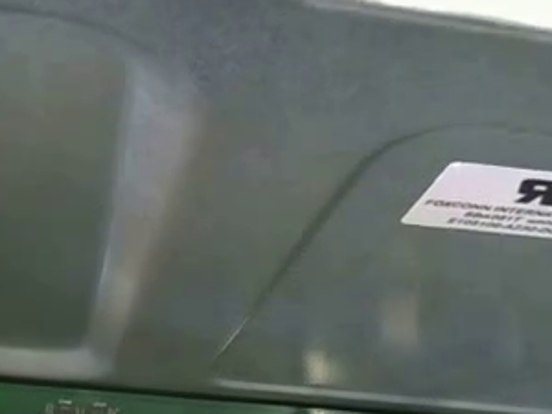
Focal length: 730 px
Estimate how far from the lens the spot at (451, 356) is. 16.0 centimetres, roughly.
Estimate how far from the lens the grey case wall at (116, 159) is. 9.2 centimetres, roughly.
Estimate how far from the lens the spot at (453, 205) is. 10.0 centimetres, roughly.
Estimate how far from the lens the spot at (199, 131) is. 8.4 centimetres, roughly.
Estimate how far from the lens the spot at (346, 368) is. 16.9 centimetres, roughly.
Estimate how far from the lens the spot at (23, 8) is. 6.7 centimetres, roughly.
